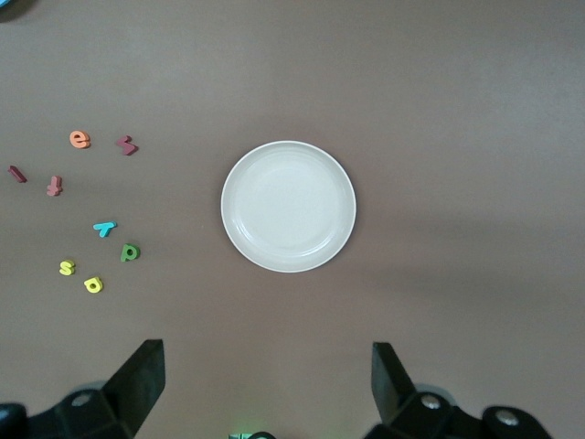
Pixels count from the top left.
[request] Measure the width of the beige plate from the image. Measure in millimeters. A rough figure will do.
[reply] 200
